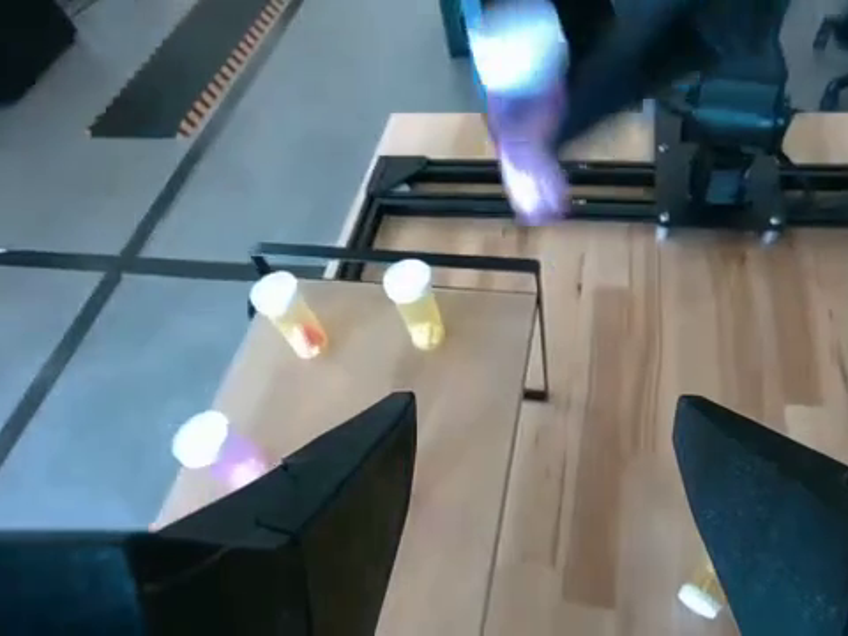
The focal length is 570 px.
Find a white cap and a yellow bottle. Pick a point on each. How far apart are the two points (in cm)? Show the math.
White cap: at (202, 435), depth ≈ 28.4 cm
Yellow bottle: at (408, 292), depth ≈ 32.2 cm
Gap across the image ≈ 12.2 cm
Depth gap = 32.2 - 28.4 = 3.8 cm
Straight-line distance = sqrt(gap across the image^2 + depth gap^2) = sqrt(12.2^2 + 3.8^2) = 12.8 cm
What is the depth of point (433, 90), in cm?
217.1
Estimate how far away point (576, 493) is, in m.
0.450
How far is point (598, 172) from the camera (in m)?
0.624
